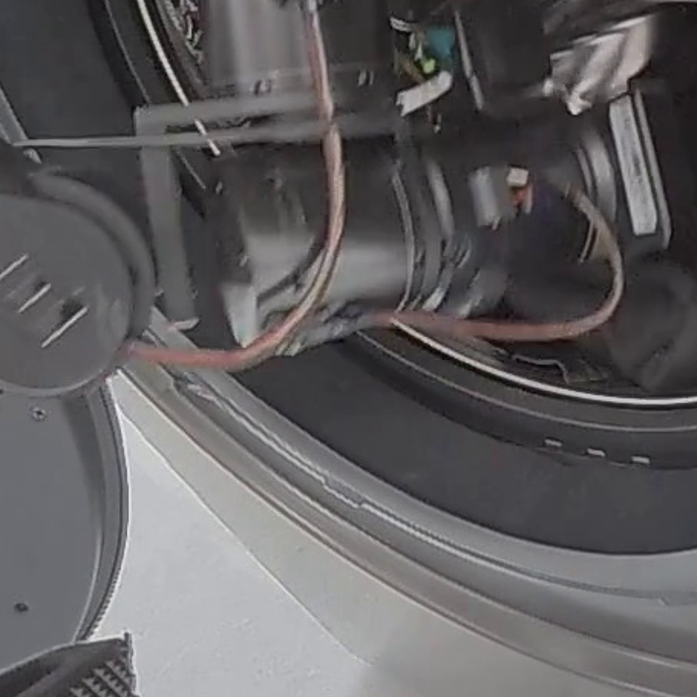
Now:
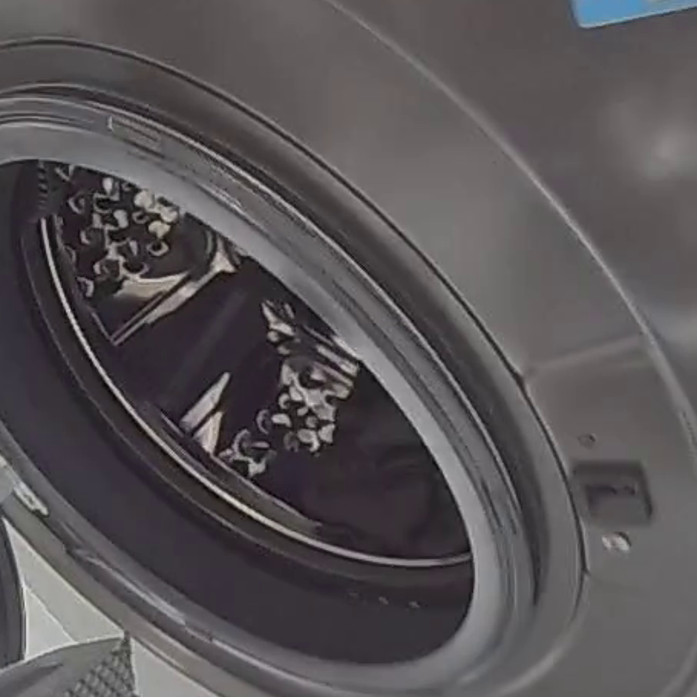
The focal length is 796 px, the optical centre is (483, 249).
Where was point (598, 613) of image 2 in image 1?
out of view
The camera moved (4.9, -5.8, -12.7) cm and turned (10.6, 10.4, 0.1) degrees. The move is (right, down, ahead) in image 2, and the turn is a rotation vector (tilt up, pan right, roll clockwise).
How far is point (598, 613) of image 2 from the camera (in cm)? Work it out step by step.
In image 1: out of view, so can't triangulate
Depth by eye ≈ 26.7 cm
